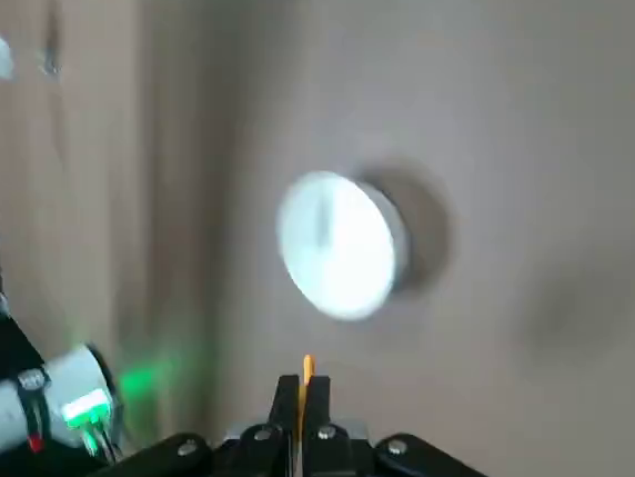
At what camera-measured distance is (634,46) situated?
0.244 meters

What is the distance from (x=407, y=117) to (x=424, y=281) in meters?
0.137

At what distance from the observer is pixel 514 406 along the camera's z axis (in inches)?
13.28

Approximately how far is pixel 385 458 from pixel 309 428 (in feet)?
0.078

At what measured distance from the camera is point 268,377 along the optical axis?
535 mm

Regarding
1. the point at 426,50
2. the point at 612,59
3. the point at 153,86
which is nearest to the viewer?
the point at 612,59

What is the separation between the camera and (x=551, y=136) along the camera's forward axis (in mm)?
282

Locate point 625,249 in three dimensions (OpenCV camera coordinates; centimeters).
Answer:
(19.8, 0.7, 26.7)

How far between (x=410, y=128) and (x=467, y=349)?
0.189 meters

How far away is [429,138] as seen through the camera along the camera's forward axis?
336 millimetres

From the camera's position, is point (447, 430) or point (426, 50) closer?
point (426, 50)

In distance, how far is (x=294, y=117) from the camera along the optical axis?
1.372 feet

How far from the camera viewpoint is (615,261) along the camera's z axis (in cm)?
27.2

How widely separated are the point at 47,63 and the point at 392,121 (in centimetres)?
67.5

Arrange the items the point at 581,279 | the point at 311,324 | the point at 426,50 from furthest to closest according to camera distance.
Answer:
1. the point at 311,324
2. the point at 426,50
3. the point at 581,279

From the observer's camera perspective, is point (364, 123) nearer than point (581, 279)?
No

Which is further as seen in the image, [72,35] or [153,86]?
[72,35]

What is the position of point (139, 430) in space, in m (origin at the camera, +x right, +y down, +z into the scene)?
(-0.345, 0.373, 0.832)

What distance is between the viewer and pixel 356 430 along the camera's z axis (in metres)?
0.355

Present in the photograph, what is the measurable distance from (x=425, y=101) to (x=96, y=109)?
1.789ft

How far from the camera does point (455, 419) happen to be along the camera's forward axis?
375mm

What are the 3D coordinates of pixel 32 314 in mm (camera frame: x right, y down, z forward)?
(-722, 192, 1101)

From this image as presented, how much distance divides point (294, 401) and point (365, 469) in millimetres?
35
